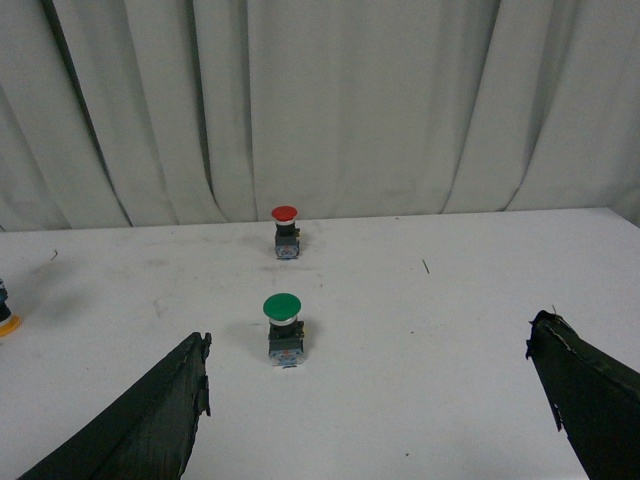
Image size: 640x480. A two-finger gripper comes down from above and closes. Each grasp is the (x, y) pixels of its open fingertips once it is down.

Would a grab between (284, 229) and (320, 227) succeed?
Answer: No

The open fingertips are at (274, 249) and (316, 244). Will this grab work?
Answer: No

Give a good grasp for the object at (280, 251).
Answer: [[266, 230], [305, 227]]

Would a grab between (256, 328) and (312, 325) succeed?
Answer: Yes

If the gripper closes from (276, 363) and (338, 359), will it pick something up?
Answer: No

